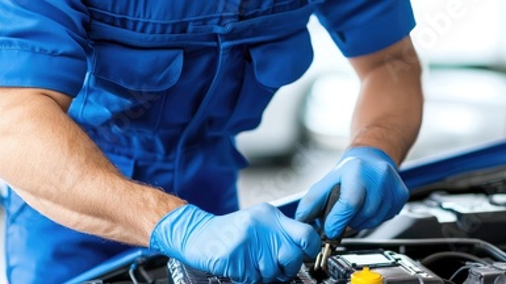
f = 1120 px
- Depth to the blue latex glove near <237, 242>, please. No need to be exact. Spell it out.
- One thousand one hundred eighty millimetres.
